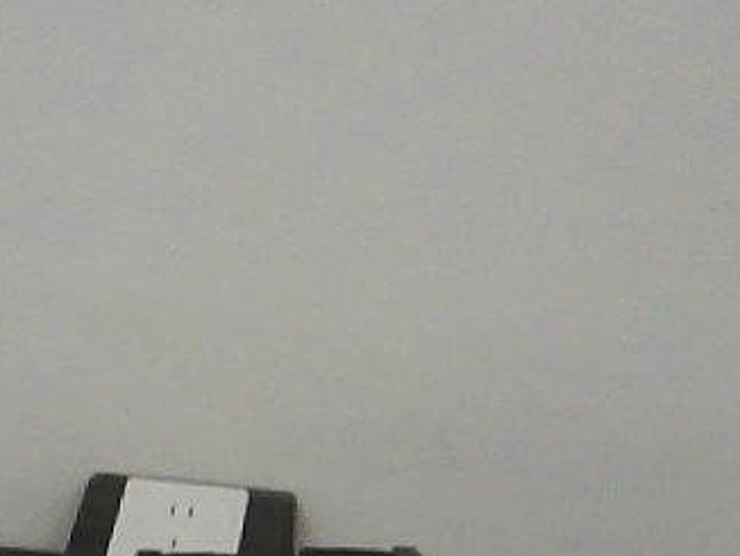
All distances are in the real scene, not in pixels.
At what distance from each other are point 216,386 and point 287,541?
0.116 m

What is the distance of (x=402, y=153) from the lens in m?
0.724

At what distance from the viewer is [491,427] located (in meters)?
0.757

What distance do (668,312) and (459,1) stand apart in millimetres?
236

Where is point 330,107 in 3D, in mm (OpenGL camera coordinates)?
(-26, 109, -722)

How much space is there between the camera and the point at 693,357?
0.739 metres

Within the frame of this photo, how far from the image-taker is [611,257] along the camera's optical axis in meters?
0.729

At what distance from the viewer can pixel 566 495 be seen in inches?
30.07

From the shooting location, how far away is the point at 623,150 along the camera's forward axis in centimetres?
71.7

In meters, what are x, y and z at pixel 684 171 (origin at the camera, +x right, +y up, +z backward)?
(0.192, 0.065, -0.717)

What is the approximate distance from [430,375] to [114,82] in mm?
283

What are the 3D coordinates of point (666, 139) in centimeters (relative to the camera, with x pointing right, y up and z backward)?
(18.0, 8.4, -71.4)

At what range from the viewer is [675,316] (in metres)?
0.734

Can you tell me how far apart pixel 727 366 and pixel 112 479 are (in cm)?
41.6

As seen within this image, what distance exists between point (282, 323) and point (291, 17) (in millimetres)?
198

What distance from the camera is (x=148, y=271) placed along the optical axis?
0.749m

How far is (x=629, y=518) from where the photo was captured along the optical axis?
765 millimetres

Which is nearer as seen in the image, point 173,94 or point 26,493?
point 173,94

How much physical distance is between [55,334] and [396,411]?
0.241m

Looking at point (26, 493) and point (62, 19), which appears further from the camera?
point (26, 493)
